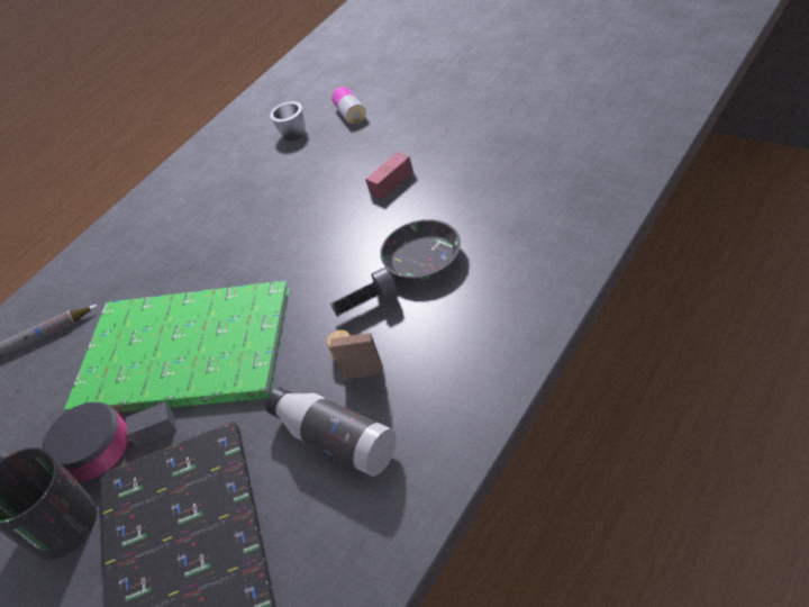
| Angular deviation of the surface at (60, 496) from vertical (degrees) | 1° |
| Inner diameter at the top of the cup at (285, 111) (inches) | 1.6 inches |
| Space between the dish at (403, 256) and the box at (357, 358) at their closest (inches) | 4.5 inches |
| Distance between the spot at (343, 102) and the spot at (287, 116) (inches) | 3.6 inches |
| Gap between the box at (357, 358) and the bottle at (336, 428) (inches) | 1.7 inches |
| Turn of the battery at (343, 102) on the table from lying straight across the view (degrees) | 65° |
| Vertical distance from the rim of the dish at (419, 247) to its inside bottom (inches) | 0.6 inches |
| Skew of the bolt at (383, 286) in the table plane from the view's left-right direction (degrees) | 26° |
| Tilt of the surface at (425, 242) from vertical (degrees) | 90° |
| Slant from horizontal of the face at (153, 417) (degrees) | 2° |
